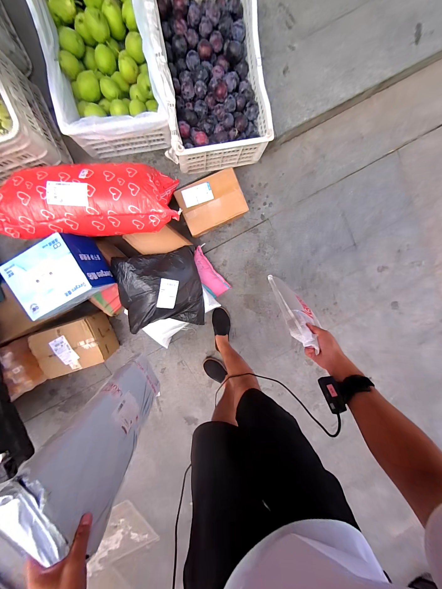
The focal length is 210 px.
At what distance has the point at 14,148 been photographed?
0.659 metres

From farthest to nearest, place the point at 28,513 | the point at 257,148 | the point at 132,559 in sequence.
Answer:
the point at 132,559
the point at 257,148
the point at 28,513

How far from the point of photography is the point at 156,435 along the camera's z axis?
4.067 ft

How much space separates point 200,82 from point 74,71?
41.6 centimetres

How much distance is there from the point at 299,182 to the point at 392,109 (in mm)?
561

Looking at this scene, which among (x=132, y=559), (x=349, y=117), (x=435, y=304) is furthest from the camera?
(x=132, y=559)

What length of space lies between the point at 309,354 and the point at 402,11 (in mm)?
1433

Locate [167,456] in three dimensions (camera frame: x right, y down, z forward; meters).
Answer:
(-0.329, 0.991, 1.275)

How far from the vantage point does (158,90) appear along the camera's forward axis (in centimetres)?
67.8

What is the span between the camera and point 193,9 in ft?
2.242

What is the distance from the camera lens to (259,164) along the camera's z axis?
103.1 centimetres

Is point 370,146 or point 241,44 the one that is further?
point 370,146

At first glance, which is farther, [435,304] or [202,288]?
[435,304]

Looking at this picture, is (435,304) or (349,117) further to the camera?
(435,304)

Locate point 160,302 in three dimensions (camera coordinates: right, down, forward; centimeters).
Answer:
(-25.4, 3.4, 88.3)

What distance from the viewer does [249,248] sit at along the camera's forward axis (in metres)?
1.104

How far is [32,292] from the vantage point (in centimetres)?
74.7

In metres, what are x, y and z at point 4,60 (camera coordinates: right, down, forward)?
(-0.653, -0.705, 0.629)

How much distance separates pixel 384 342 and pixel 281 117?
1.254m

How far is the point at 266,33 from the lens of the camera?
2.703ft

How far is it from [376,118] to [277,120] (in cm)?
54.7

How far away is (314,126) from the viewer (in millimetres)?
1013

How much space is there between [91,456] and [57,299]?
0.545 metres
